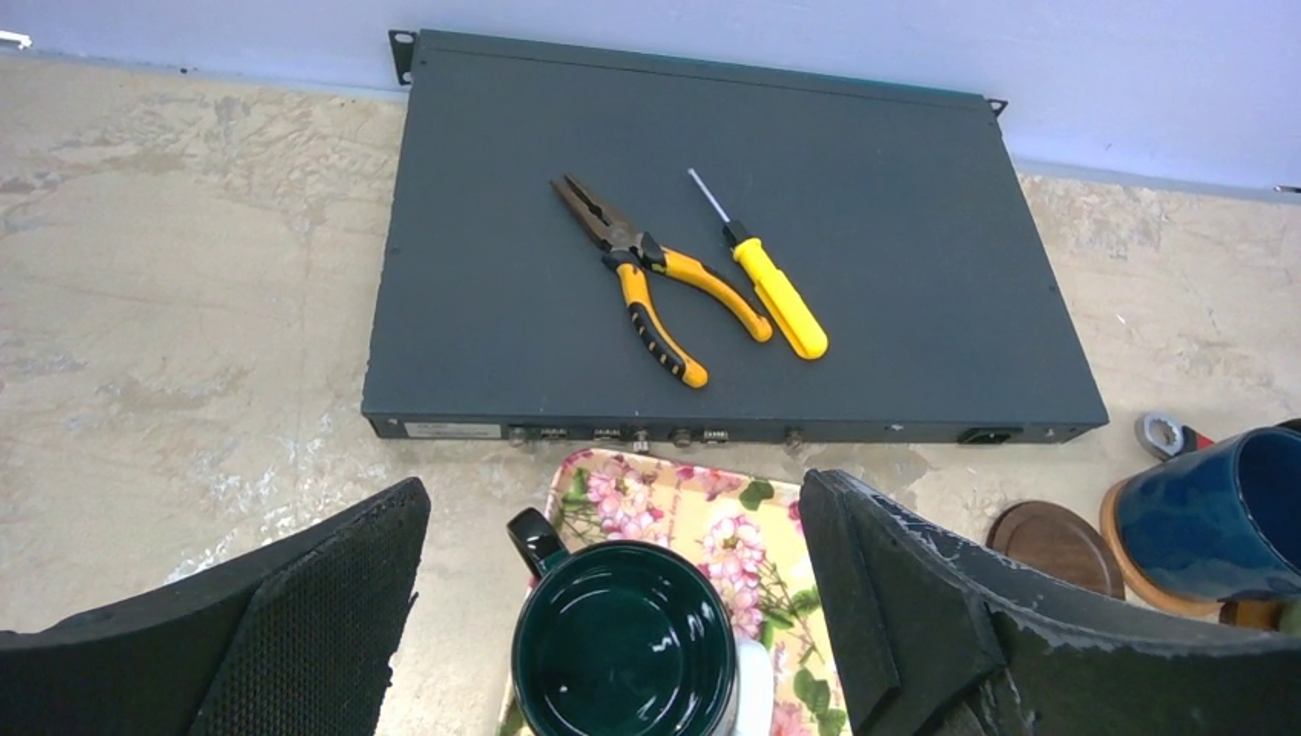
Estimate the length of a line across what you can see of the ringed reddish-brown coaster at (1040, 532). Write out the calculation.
Real span ≈ 8.2 cm
Edges: (1000, 515), (1120, 570)
Span in the image = √((1120 - 1000)² + (570 - 515)²) = 132 px
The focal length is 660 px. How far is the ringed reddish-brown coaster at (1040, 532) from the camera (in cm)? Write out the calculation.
Distance = focal length × real span / span in the image = 660 × 8.2 / 132 = 41.0 cm
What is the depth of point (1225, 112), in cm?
56.1
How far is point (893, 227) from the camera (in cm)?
44.7
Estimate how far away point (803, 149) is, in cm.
46.5
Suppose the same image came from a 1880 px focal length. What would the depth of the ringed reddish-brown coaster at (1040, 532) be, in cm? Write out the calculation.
Distance = focal length × real span / span in the image = 1880 × 8.2 / 132 = 116.8 cm
